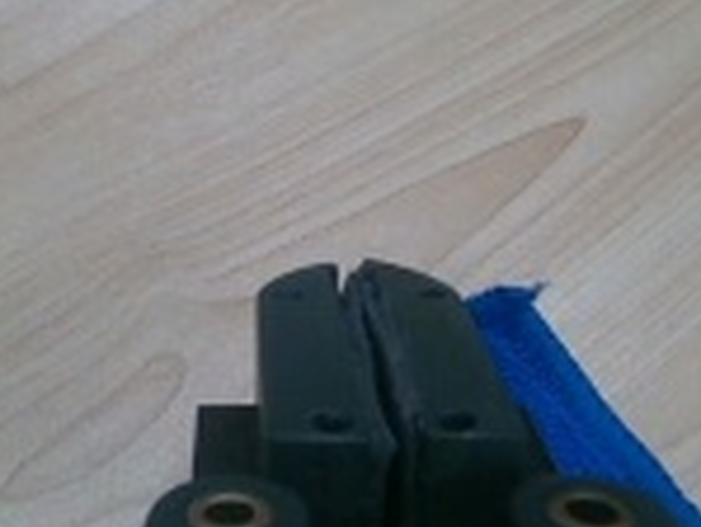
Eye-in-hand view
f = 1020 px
the surface at (496, 218) depth (cm)	19.4
depth reading for the surface at (355, 449) (cm)	8.1
the surface at (468, 454) z-depth (cm)	8.1
farther from lens, the surface at (54, 228) or the surface at (402, 515)	surface at (54, 228)
the surface at (39, 190) → the surface at (693, 7) length (cm)	15.0
depth of the surface at (693, 7) (cm)	23.6
d(the surface at (468, 454), the surface at (496, 218)) (cm)	11.6
